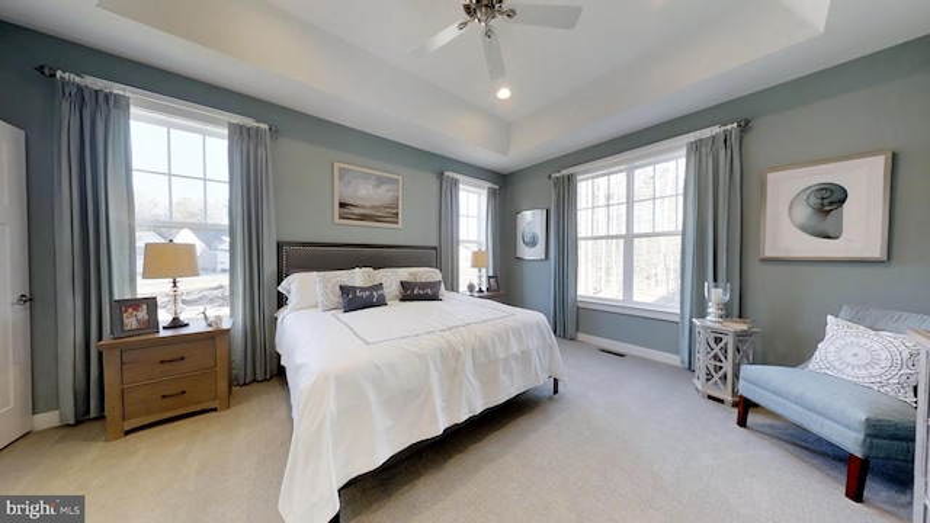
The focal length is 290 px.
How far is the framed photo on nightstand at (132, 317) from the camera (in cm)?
213.3
